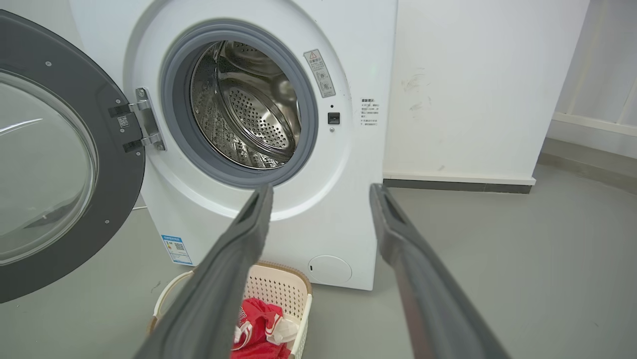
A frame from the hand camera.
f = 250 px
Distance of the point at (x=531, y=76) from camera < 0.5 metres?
no
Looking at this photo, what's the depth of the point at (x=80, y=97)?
0.430 metres
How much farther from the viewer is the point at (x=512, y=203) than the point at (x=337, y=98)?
0.549 metres
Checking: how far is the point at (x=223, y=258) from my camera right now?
0.078 metres
